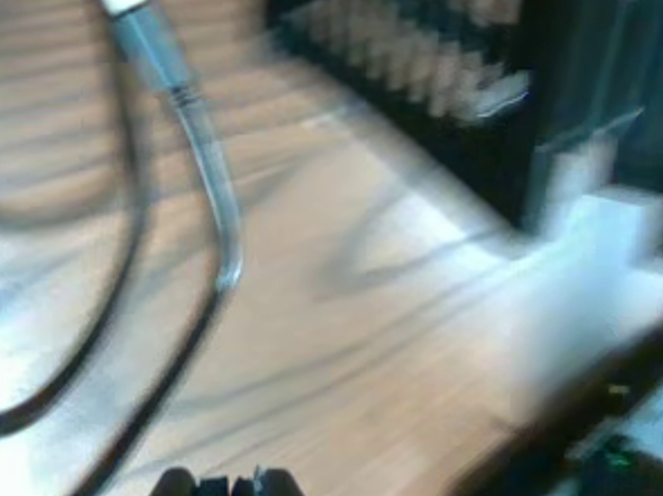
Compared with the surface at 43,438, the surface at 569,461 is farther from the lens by 209 millimeters.
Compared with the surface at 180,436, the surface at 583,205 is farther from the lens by 151 millimeters.
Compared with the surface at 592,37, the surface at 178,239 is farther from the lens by 82 millimeters.
